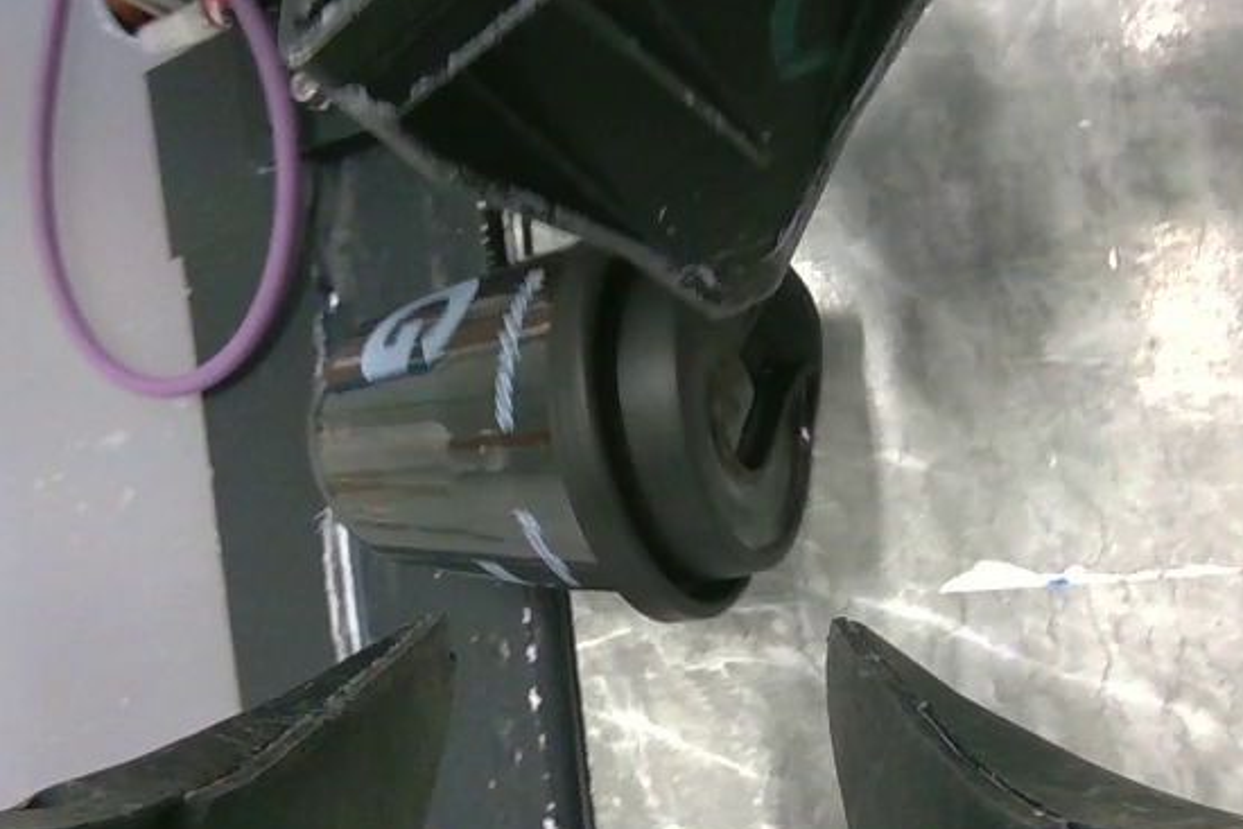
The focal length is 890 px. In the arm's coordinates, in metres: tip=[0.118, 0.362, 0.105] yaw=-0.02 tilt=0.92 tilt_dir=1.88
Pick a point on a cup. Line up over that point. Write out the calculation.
Cup: at (536, 446)
Where the gripper would land: (704, 619)
Offset right in the image ≈ -0.021 m
Offset up in the image ≈ 0.034 m
Image right, in the arm's axes = (cos(yaw), sin(yaw)) = (cos(-0.02), sin(-0.02)) = (1.000, -0.020)
Image up, in the arm's axes = (-sin(yaw), cos(yaw)) = (0.020, 1.000)
Move = offset right * image right + offset up * image up = -0.021 * (1.000, -0.020) + 0.034 * (0.020, 1.000) = (-0.020, 0.034) m
New position = tip + move = (0.118, 0.362) + (-0.020, 0.034) = (0.098, 0.396) m
Length of the move = sqrt((-0.020)^2 + 0.034^2) = 0.039 m
Lined up to begin with (within 0.02 m)? 0.039 >= 0.02, so no
